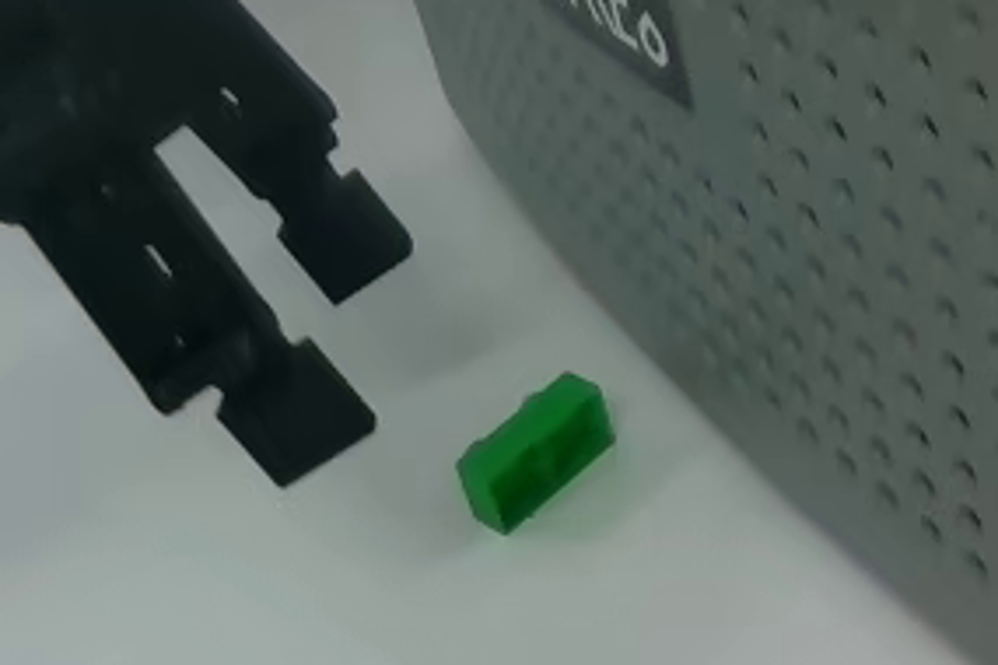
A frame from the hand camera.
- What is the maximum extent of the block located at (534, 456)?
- It's 34 millimeters long.
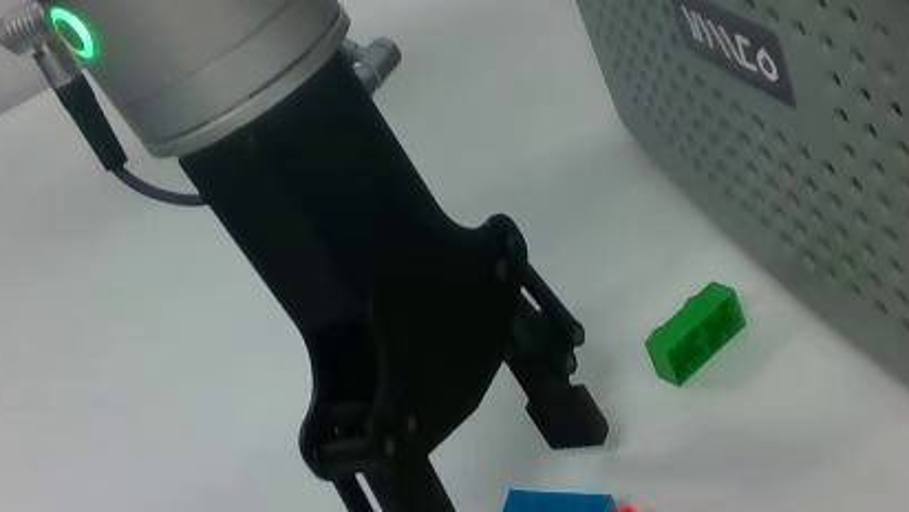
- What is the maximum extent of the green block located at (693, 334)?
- It's 34 millimeters long.
